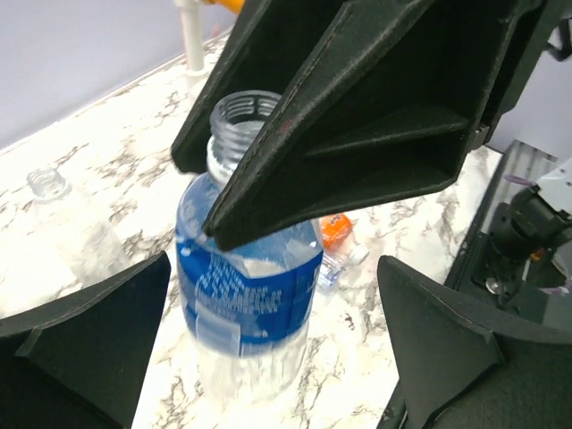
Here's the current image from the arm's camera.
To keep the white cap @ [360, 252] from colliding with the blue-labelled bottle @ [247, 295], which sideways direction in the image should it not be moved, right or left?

Left.

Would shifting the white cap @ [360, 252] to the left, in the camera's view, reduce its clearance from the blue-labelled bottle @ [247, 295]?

Yes.

